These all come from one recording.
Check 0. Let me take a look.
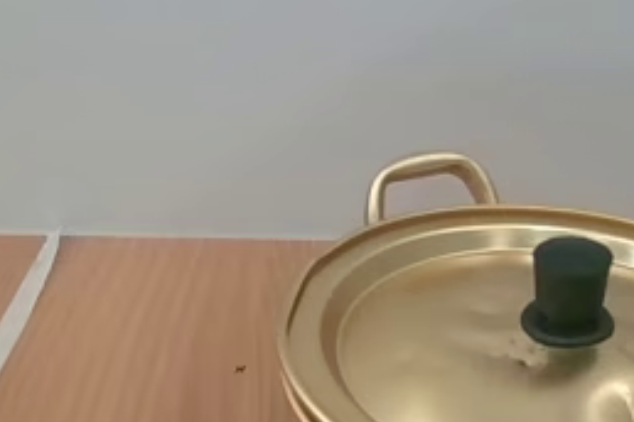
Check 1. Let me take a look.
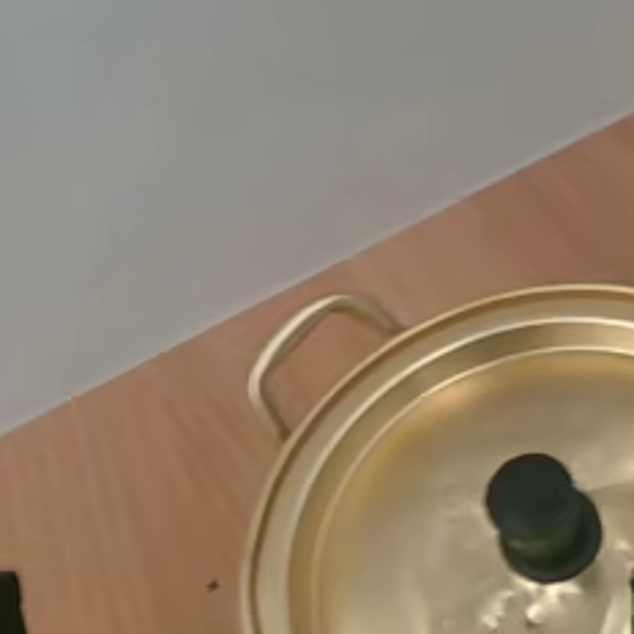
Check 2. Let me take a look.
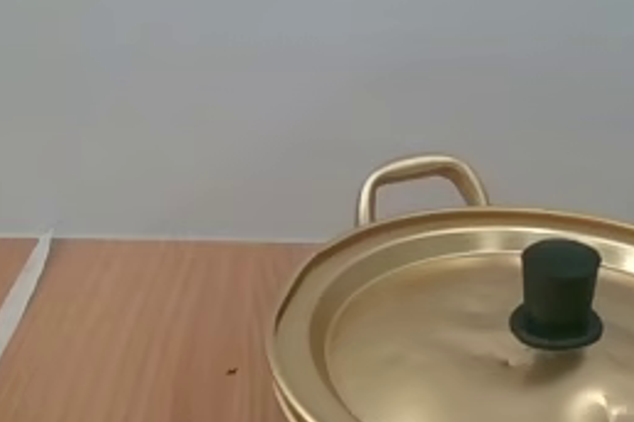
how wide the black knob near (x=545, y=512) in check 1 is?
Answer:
2.5cm
